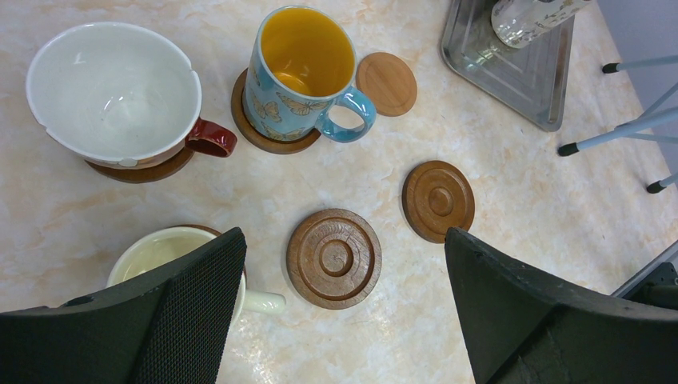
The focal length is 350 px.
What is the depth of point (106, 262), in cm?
30.6
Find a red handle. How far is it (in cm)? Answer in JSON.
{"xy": [210, 139], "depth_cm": 28.4}
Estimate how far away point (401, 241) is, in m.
0.427
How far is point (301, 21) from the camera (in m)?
0.301
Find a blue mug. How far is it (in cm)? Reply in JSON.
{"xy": [302, 63], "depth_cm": 36.0}
